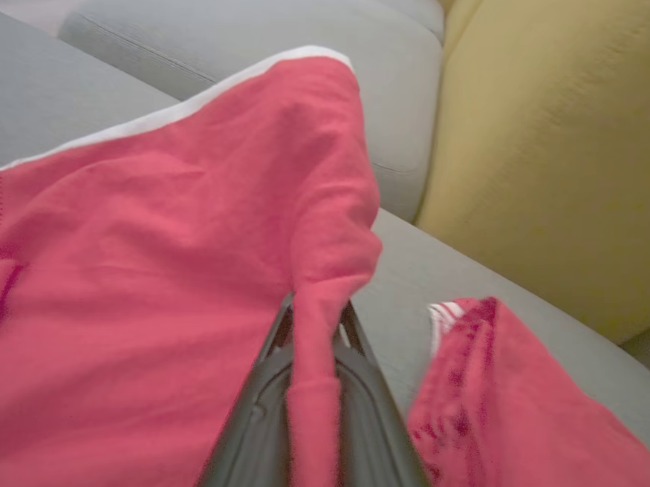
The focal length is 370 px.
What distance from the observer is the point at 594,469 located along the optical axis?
0.155 meters

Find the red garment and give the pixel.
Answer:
(133, 272)

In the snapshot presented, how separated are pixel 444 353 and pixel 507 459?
0.063 meters

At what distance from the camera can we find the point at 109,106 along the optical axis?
11.00 inches

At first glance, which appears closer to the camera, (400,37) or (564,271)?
(564,271)

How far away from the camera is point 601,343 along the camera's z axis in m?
0.360

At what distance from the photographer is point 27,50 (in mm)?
299

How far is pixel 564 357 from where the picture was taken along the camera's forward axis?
11.69 inches

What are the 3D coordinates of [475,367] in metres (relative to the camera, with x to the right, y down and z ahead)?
(0.071, 0.059, 0.172)

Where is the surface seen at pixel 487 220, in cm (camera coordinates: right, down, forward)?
(18.9, -2.7, 43.6)

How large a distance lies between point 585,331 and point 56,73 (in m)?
0.524

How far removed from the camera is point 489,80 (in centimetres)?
54.9

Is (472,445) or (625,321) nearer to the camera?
(472,445)

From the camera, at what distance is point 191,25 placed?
20.46 inches

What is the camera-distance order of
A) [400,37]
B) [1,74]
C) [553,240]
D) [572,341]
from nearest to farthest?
[1,74] < [572,341] < [553,240] < [400,37]

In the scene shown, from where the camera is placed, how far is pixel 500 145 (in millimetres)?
421

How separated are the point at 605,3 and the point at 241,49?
415 millimetres

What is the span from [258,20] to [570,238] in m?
0.560
